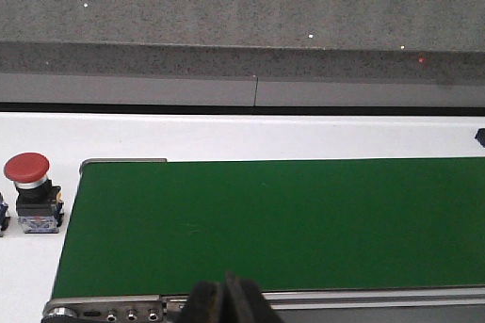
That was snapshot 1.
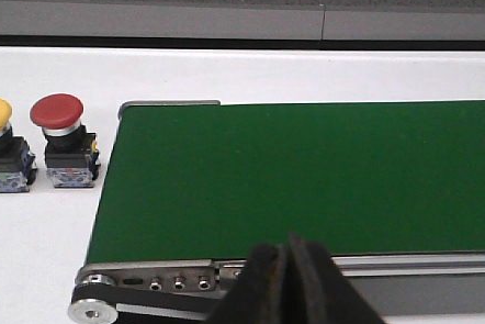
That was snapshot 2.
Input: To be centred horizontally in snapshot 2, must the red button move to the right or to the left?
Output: right
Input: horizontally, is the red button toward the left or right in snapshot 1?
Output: left
